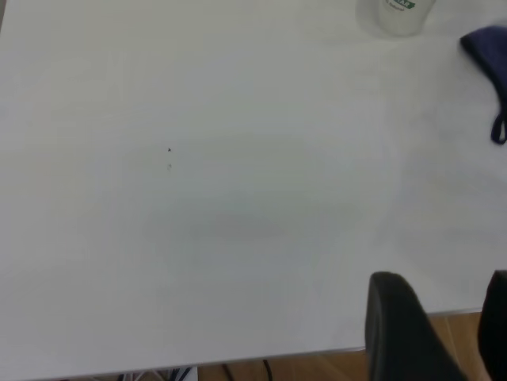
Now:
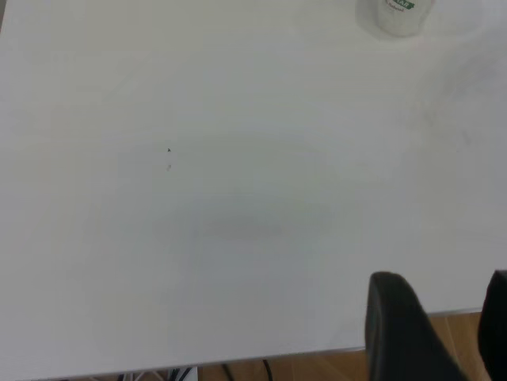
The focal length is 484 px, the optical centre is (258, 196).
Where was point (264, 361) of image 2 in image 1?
[265, 361]
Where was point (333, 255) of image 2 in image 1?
[333, 256]
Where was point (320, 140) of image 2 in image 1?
[320, 139]
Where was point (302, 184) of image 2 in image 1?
[302, 184]
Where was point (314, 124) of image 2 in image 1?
[314, 123]
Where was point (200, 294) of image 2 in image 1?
[199, 294]
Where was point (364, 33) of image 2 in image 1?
[364, 33]
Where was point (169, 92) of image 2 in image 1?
[169, 91]
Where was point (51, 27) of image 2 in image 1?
[50, 26]
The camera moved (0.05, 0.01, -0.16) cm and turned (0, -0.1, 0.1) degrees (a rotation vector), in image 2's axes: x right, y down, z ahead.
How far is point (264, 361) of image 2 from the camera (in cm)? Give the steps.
Same point in image 1: (265, 361)
Lens distortion: small
Corrected for the turn = (265, 361) rotated by (0, 0.1, -0.1) degrees = (266, 361)
Parallax in x = 266 - 264 = 2 px, too small to triangulate
Estimated depth ~ 46.4 cm
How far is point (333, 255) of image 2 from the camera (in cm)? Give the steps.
Same point in image 1: (333, 256)
Lens distortion: small
Corrected for the turn = (333, 256) rotated by (0, 0.1, -0.1) degrees = (334, 256)
Parallax in x = 334 - 333 = 1 px, too small to triangulate
Estimated depth ~ 49.6 cm
